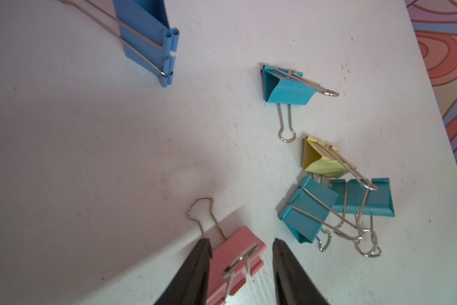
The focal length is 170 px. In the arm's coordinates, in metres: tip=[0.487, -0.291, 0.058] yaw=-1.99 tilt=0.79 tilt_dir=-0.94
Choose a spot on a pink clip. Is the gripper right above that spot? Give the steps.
Pink clip: pixel (232, 264)
Going straight down, the gripper lands at: (215, 233)
Gap right in the image ≈ 0.003 m
Gap up in the image ≈ -0.013 m
Image right, in the arm's axes = (cos(yaw), sin(yaw)) = (cos(-1.99), sin(-1.99)) = (-0.407, -0.913)
Image up, in the arm's axes = (-sin(yaw), cos(yaw)) = (0.913, -0.407)
Move = gap right × image right + gap up × image up = 0.003 × (-0.407, -0.913) + (-0.013) × (0.913, -0.407) = (-0.013, 0.003) m
Goal = tip + move = (0.487, -0.291) + (-0.013, 0.003) = (0.474, -0.288) m
Length of the move = √((-0.013)² + 0.003²) = 0.013 m
Lined up (within 0.02 m)? 0.013 < 0.02, so yes
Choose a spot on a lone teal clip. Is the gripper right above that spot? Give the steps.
Lone teal clip: pixel (288, 88)
Going straight down, the gripper lands at: (215, 233)
Gap right in the image ≈ 0.058 m
Gap up in the image ≈ 0.112 m
Image right, in the arm's axes = (cos(yaw), sin(yaw)) = (cos(-1.99), sin(-1.99)) = (-0.407, -0.913)
Image up, in the arm's axes = (-sin(yaw), cos(yaw)) = (0.913, -0.407)
Move = gap right × image right + gap up × image up = 0.058 × (-0.407, -0.913) + 0.112 × (0.913, -0.407) = (0.079, -0.099) m
Goal = tip + move = (0.487, -0.291) + (0.079, -0.099) = (0.566, -0.390) m
Length of the move = √(0.079² + (-0.099)²) = 0.127 m
Lined up (within 0.02 m)? 0.127 ≥ 0.02, so no
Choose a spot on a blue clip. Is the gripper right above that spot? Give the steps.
Blue clip: pixel (143, 33)
Going straight down, the gripper lands at: (215, 233)
Gap right in the image ≈ -0.055 m
Gap up in the image ≈ 0.107 m
Image right, in the arm's axes = (cos(yaw), sin(yaw)) = (cos(-1.99), sin(-1.99)) = (-0.407, -0.913)
Image up, in the arm's axes = (-sin(yaw), cos(yaw)) = (0.913, -0.407)
Move = gap right × image right + gap up × image up = -0.055 × (-0.407, -0.913) + 0.107 × (0.913, -0.407) = (0.120, 0.007) m
Goal = tip + move = (0.487, -0.291) + (0.120, 0.007) = (0.607, -0.284) m
Length of the move = √(0.120² + 0.007²) = 0.120 m
Lined up (within 0.02 m)? 0.120 ≥ 0.02, so no
